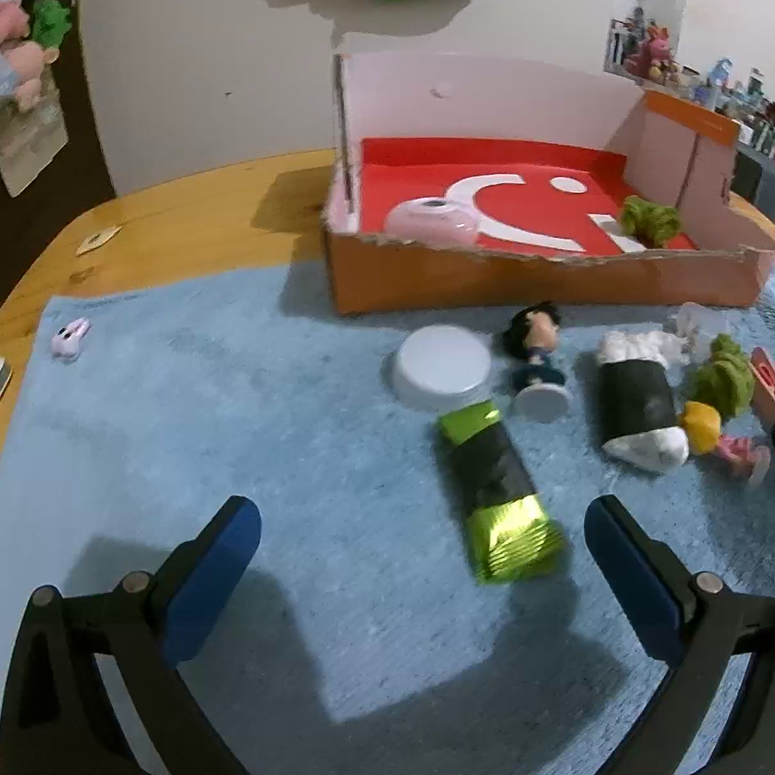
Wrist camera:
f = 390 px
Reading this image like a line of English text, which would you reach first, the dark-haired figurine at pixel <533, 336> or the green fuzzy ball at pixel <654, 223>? The dark-haired figurine
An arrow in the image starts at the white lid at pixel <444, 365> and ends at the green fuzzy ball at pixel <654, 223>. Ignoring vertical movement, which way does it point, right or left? Right
